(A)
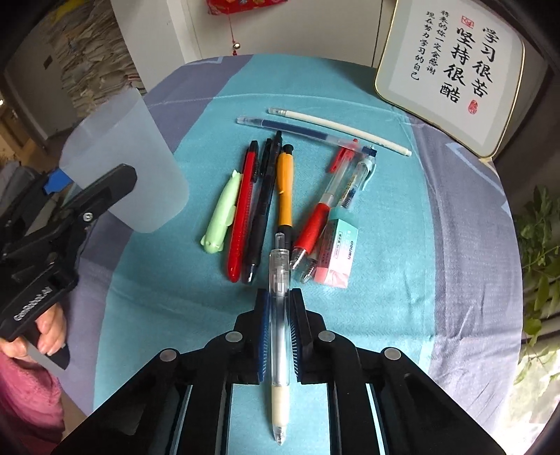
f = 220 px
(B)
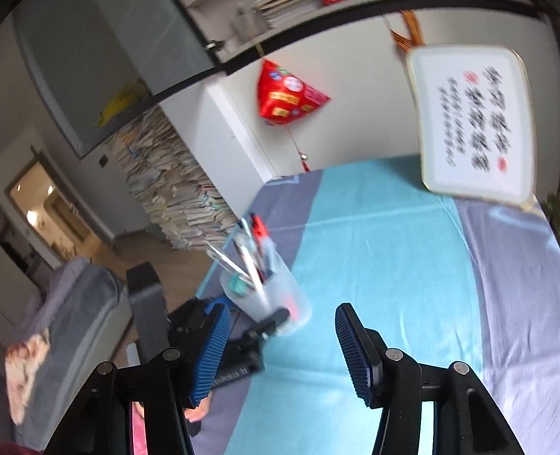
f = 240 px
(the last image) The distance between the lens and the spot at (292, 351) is 252 mm.
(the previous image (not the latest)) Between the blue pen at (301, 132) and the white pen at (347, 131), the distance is 49 mm.
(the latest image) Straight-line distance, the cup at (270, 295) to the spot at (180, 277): 1421 mm.
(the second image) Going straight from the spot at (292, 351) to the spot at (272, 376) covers 40 mm.
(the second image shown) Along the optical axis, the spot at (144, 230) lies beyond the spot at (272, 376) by 2344 mm.
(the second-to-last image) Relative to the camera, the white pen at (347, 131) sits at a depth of 189 mm.
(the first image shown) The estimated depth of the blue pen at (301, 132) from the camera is 183 mm.
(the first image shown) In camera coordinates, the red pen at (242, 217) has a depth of 148 mm.
